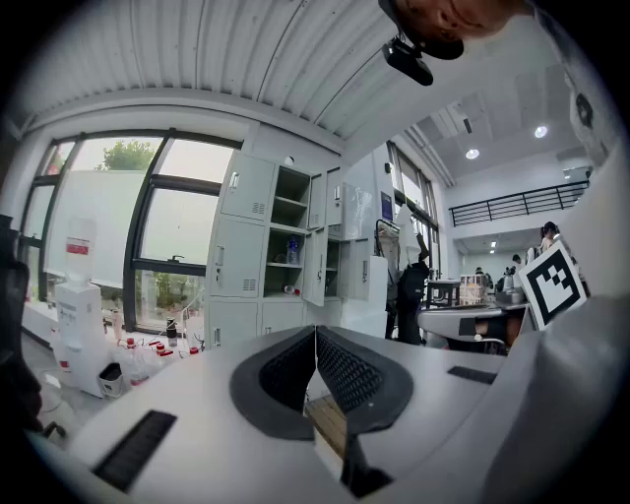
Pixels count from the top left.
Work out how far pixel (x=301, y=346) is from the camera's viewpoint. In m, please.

Roughly 0.09 m.

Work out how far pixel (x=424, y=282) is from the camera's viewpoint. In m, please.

Roughly 1.45 m.

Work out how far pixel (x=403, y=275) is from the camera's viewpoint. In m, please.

Roughly 1.53 m.

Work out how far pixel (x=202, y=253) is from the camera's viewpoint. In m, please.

Roughly 1.27 m.

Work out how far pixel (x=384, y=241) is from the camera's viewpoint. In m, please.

Roughly 1.87 m.

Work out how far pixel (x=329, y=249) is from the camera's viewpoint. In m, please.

Roughly 1.29 m.

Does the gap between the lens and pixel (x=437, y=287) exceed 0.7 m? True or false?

True.

